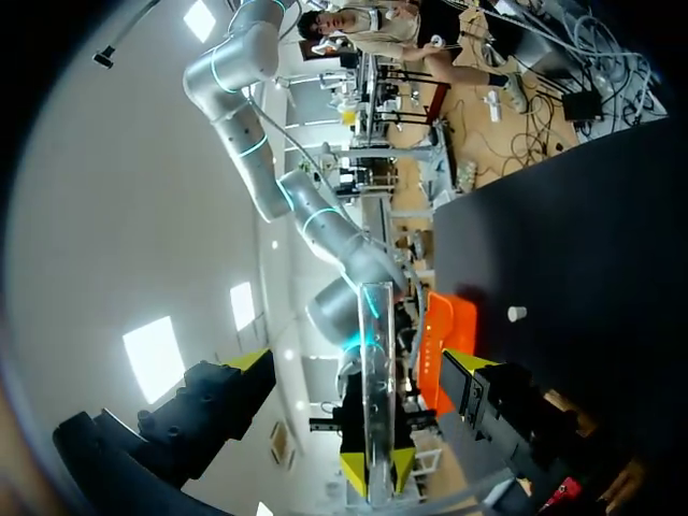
- Seen from the camera, which is farther off, the spot at pixel (230, 208) or the spot at pixel (277, 406)?
= spot at pixel (277, 406)
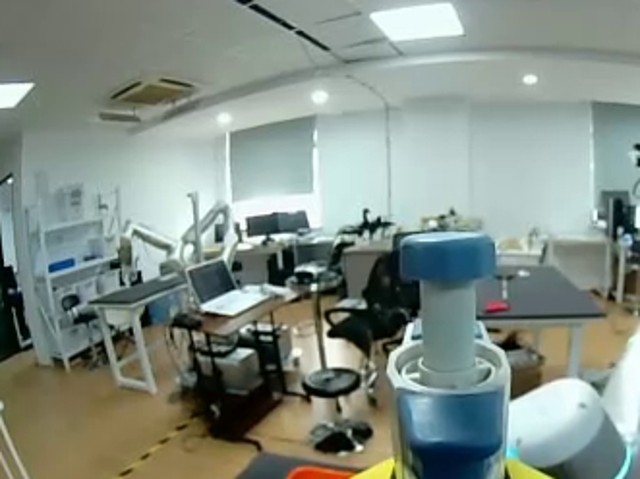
- Seen from the camera, which is farther off, the spot at pixel (101, 404) or the spot at pixel (159, 159)?
= spot at pixel (159, 159)
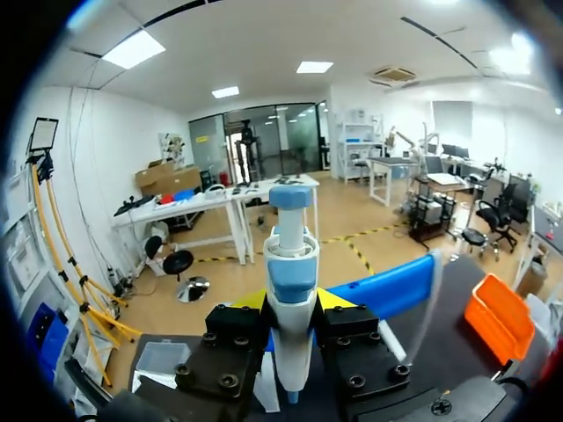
- Seen from the camera, which is farther off, the spot at pixel (176, 318) or the spot at pixel (363, 351)?
= spot at pixel (176, 318)
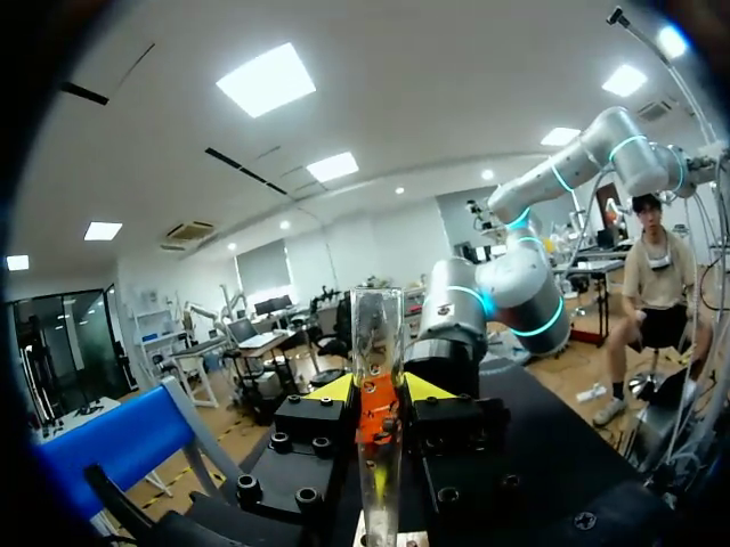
- Seen from the camera, which is farther off, the spot at pixel (202, 340) or the spot at pixel (408, 103)?
= spot at pixel (202, 340)
